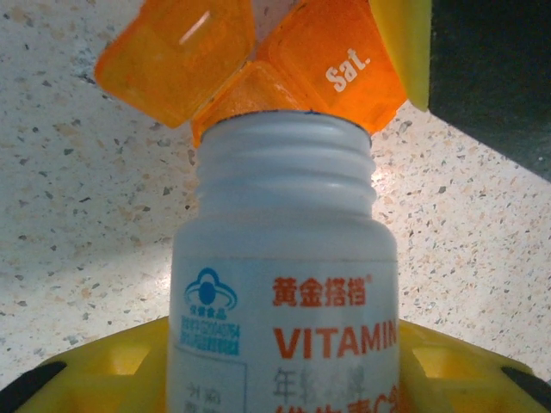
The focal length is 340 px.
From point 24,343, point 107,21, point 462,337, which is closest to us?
point 107,21

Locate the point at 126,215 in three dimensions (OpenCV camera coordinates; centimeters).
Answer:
(-4.8, 0.3, 10.7)

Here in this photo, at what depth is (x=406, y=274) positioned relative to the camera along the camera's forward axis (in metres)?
0.155

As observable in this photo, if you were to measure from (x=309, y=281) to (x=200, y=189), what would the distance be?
0.102 feet

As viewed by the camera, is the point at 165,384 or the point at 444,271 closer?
the point at 165,384

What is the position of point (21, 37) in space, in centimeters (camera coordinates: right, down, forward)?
(-6.4, -4.3, 8.4)

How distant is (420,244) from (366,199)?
0.096 meters

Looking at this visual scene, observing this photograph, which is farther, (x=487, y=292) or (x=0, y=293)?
(x=487, y=292)

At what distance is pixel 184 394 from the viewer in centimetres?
6.2

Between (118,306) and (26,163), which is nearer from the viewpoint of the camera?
(26,163)

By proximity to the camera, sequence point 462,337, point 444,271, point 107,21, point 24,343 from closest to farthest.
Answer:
point 107,21 < point 24,343 < point 444,271 < point 462,337

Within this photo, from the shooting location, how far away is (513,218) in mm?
165

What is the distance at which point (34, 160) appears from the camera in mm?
94

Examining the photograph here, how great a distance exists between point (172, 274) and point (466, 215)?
138 millimetres

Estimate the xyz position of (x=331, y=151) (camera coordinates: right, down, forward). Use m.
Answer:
(0.011, -0.011, 0.065)

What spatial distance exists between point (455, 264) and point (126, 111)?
0.157 m

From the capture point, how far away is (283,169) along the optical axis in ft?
0.208

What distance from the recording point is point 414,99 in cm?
6.9

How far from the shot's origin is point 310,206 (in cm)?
6.3

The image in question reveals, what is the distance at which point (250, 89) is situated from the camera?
0.086 m

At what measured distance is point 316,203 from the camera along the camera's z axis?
0.063 metres

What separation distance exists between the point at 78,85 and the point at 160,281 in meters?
0.067

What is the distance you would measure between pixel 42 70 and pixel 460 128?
0.103 m
